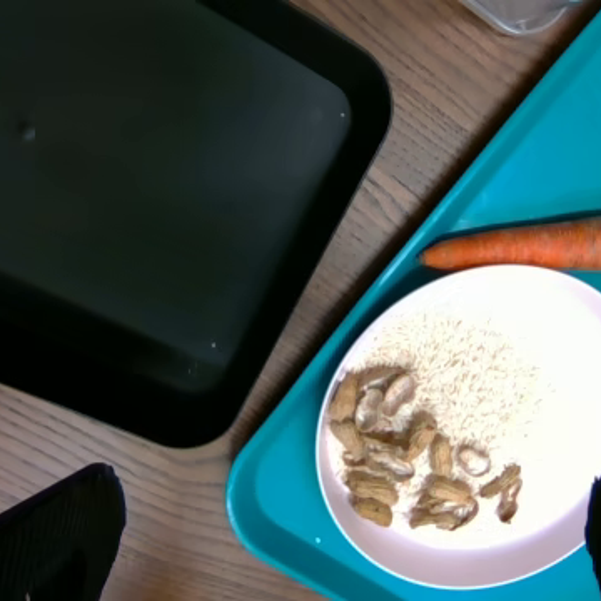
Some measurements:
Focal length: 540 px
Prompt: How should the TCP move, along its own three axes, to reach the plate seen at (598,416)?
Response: Right 5.4 in, down 4.8 in, forward 7.0 in.

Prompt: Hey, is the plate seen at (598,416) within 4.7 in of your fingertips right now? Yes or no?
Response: No.

